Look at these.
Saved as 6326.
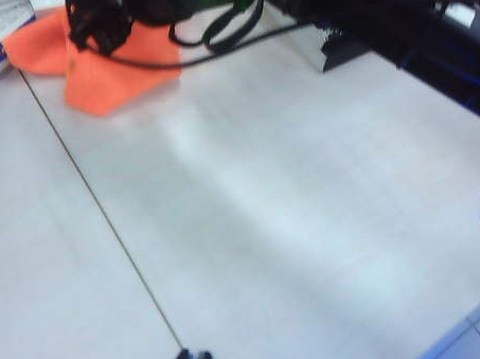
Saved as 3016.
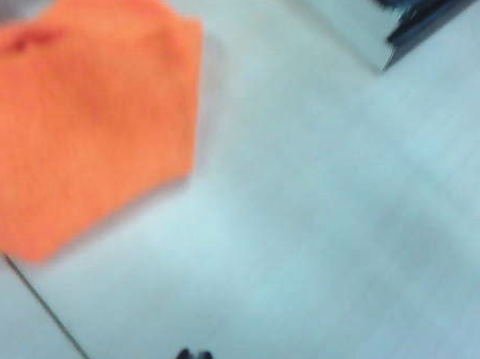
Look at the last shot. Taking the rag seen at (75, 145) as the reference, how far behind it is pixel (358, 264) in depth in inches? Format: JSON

{"estimate_in": 1.8}

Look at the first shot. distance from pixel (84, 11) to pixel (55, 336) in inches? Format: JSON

{"estimate_in": 11.1}

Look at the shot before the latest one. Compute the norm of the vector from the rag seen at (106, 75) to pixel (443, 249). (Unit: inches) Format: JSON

{"estimate_in": 16.5}

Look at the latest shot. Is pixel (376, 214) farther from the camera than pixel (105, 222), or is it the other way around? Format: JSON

{"estimate": "pixel (376, 214)"}

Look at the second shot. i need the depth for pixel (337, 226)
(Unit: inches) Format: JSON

{"estimate_in": 13.8}

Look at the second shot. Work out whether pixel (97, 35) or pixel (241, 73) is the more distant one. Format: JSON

{"estimate": "pixel (241, 73)"}

